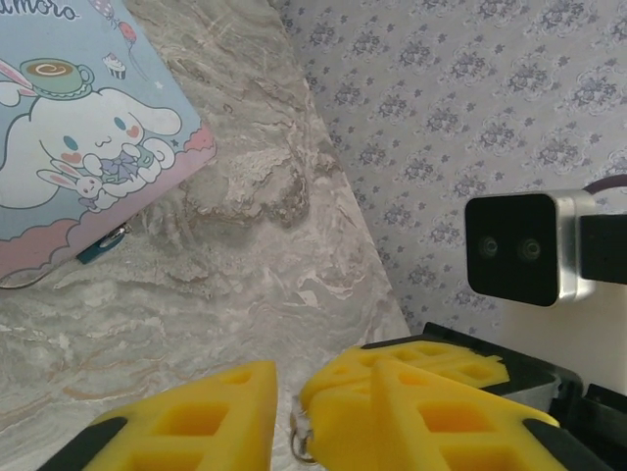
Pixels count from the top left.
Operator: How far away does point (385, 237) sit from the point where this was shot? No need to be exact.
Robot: 65cm.
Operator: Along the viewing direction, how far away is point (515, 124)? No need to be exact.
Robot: 54cm.
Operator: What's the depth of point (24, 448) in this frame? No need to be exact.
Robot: 20cm.
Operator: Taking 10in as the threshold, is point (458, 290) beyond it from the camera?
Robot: Yes.
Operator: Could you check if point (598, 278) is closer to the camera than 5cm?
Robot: No.
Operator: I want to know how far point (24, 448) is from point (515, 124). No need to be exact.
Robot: 62cm.
